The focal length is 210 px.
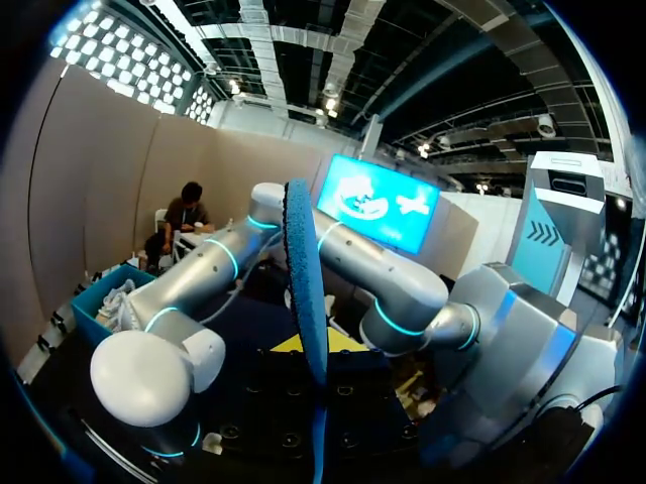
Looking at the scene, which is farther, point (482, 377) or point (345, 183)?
point (345, 183)

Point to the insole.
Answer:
(305, 292)

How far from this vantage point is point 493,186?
522.0cm

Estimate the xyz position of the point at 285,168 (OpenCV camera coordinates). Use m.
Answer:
(-0.392, -0.845, 2.181)

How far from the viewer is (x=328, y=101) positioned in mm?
5018

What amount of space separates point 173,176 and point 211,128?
0.789 meters

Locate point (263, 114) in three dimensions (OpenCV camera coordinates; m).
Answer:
(-1.923, -4.439, 5.974)

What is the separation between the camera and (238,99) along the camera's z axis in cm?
536.3

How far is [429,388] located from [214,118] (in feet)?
27.982

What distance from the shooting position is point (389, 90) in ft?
12.871

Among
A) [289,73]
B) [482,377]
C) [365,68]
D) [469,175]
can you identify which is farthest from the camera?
[469,175]

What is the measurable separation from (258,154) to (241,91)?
5469 millimetres

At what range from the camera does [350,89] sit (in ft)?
14.897

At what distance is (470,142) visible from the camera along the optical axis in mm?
4197

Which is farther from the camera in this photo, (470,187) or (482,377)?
(470,187)

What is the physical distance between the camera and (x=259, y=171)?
7.258 ft

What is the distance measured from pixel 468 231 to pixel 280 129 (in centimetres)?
628.3

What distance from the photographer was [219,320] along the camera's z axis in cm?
82.2
